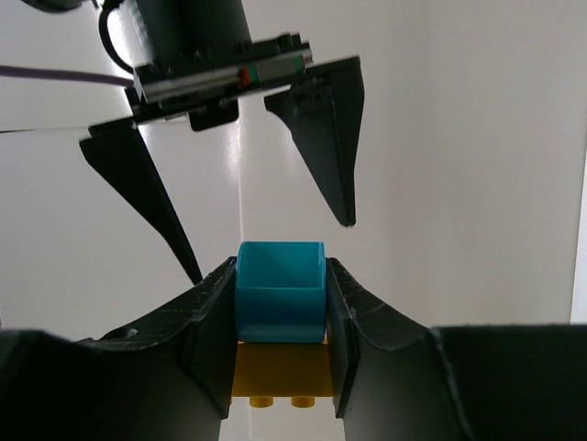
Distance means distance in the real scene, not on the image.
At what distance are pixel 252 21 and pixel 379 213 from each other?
38.7 cm

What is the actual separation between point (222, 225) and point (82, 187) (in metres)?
0.30

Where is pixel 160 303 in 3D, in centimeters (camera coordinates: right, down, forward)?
(-27.1, 15.5, 71.3)

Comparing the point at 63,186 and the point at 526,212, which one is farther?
the point at 63,186

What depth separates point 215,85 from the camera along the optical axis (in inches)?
6.66

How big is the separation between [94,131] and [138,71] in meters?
0.03

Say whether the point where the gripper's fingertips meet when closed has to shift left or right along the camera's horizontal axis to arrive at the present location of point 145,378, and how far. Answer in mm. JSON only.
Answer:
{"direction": "left", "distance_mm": 17}

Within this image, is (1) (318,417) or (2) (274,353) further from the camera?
(1) (318,417)

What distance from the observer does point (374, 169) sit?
58.9 cm

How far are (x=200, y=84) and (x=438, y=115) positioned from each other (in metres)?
0.48

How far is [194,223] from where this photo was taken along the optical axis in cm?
69.0

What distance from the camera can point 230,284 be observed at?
0.12 meters

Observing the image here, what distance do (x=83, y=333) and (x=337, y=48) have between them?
30.23 inches

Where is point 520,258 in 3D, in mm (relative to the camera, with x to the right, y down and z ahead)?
(350, 51, 554)

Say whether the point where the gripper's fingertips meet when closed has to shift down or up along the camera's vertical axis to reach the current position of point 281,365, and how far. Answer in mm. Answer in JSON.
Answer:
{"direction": "down", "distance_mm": 33}

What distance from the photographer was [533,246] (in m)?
0.55

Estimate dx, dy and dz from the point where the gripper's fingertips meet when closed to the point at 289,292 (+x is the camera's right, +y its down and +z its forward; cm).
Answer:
(0.4, 0.7, -2.5)

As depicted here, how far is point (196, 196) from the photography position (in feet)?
2.24

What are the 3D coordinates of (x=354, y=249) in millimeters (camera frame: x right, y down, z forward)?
(100, 41, 616)

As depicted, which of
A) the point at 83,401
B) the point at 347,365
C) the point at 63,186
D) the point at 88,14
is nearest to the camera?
the point at 83,401

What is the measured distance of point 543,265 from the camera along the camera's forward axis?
1.796ft

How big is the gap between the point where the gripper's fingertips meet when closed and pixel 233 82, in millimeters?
90

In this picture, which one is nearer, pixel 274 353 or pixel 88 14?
pixel 274 353

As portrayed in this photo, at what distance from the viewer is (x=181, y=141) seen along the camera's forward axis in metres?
0.67

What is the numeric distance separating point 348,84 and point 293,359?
131 millimetres

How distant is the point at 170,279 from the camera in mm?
699

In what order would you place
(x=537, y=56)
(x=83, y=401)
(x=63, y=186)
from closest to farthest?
1. (x=83, y=401)
2. (x=537, y=56)
3. (x=63, y=186)
